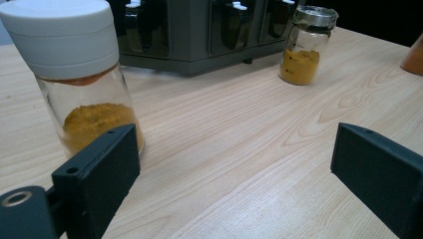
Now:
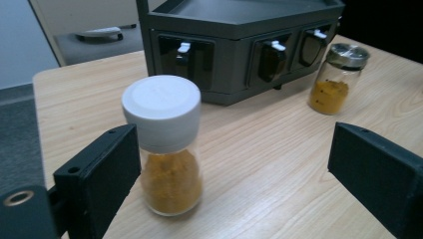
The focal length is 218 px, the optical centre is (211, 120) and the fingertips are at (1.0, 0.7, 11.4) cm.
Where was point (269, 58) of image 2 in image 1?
[232, 20]
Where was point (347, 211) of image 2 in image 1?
[310, 173]
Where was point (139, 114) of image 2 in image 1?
[23, 14]
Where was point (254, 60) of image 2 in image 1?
[215, 21]
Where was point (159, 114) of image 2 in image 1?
[54, 13]
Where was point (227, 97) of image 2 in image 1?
[188, 65]
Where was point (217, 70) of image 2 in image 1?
[173, 31]
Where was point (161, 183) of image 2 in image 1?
[85, 135]
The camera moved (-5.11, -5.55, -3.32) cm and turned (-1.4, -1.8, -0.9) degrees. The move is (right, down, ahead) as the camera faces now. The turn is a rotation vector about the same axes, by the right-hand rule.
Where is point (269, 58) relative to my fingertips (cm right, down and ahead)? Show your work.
Match in image 1: (232, 20)
Lens distortion: small
Corrected for the turn = (232, 20) rotated by (1.4, 1.8, 0.9) degrees = (241, 13)
Parallax in y = 13 - 58 = -45 px
Pixels from centre = 13 - 120 = -107 px
Depth = (focal length × move down - pixels from centre × move ahead) / parallax = (218 × (-5.55) - (-107) × (-3.32)) / (-45) = (-1209.9 - 355.24) / (-45) = -1565.14 / (-45) = 34.8 cm
Right of the camera ≈ 9.4 cm
Down from the camera ≈ -9.9 cm
From the fingertips = (right, down, depth) - fingertips = (9.4, -9.9, 34.8) - (1.0, 0.7, 11.4) = (8.4, -10.6, 23.4) cm
Between the fingers? no
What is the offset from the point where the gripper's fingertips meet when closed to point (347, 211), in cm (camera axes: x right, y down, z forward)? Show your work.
Match in image 1: (310, 173)
Lens distortion: small
Corrected for the turn = (310, 173) rotated by (1.4, 1.8, 0.9) degrees = (317, 170)
Parallax in y = 170 - 211 = -41 px
Pixels from centre = 170 - 120 = 50 px
Depth = (focal length × move down - pixels from centre × move ahead) / parallax = (218 × (-5.55) - 50 × (-3.32)) / (-41) = (-1209.9 - (-166)) / (-41) = -1043.9 / (-41) = 25.5 cm
Right of the camera ≈ 16.2 cm
Down from the camera ≈ 10.8 cm
From the fingertips = (right, down, depth) - fingertips = (16.2, 10.8, 25.5) - (1.0, 0.7, 11.4) = (15.2, 10.1, 14.1) cm
Between the fingers? no
